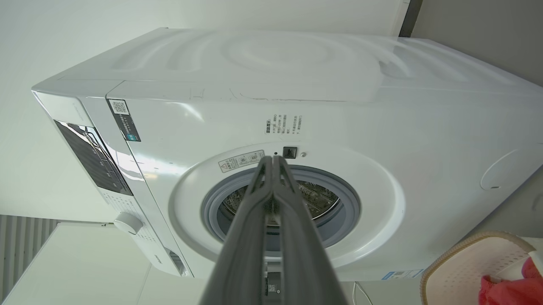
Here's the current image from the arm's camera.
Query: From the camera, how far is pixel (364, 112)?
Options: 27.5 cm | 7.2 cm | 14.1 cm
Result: 27.5 cm
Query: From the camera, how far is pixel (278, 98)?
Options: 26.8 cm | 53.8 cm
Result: 26.8 cm
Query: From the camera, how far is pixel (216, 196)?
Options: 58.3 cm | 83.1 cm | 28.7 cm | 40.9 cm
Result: 40.9 cm
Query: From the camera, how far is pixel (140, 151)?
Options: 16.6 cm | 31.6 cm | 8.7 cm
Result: 31.6 cm
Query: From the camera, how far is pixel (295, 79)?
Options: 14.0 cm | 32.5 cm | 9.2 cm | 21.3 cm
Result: 32.5 cm
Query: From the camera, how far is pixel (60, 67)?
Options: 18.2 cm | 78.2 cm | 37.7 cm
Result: 78.2 cm
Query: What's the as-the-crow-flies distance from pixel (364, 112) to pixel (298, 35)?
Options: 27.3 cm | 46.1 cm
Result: 46.1 cm
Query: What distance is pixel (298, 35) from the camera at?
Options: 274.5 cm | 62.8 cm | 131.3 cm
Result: 62.8 cm
